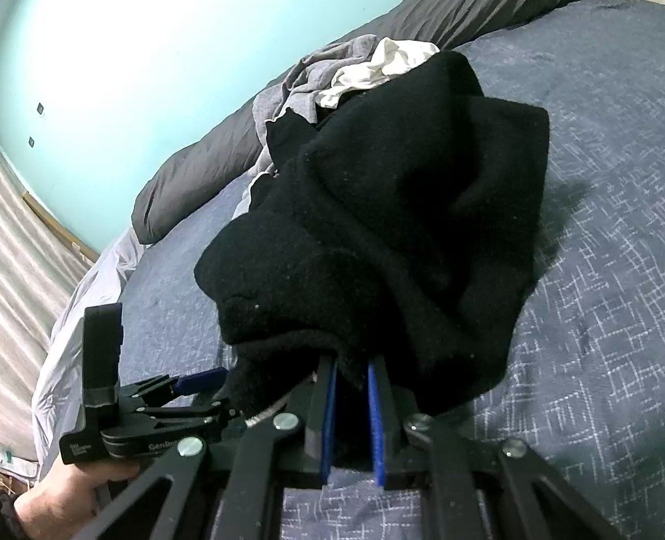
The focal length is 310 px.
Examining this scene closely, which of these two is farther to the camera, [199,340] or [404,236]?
[199,340]

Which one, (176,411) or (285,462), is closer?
(285,462)

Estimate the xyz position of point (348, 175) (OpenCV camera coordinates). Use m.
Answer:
(0.007, -0.042, 0.133)

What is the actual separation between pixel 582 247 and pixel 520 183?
2.24 inches

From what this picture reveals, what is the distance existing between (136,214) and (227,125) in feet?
1.87

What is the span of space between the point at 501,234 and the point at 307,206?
97 mm

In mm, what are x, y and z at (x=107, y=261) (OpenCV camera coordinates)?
(-1101, -52, 1226)

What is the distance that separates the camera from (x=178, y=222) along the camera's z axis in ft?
3.45

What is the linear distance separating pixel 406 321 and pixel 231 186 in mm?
843

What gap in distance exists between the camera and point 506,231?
13.9 centimetres

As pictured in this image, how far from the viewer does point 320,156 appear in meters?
0.14

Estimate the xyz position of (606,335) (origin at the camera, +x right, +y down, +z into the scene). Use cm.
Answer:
(12.4, 2.9, 9.7)

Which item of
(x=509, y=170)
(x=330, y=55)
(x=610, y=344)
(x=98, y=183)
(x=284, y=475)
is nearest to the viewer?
(x=284, y=475)

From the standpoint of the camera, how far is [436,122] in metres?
0.12

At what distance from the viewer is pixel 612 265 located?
113 millimetres

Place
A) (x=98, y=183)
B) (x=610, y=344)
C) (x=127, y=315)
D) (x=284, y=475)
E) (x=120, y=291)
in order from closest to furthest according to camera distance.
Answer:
1. (x=284, y=475)
2. (x=610, y=344)
3. (x=127, y=315)
4. (x=120, y=291)
5. (x=98, y=183)

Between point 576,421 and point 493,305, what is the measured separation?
0.07m

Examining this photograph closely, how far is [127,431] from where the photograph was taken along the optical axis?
0.14 metres

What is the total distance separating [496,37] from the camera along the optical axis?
0.49 meters

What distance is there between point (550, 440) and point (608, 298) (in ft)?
0.24

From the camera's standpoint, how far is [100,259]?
142.4 cm

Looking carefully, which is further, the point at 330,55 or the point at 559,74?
the point at 330,55

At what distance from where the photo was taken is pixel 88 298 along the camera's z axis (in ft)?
3.57
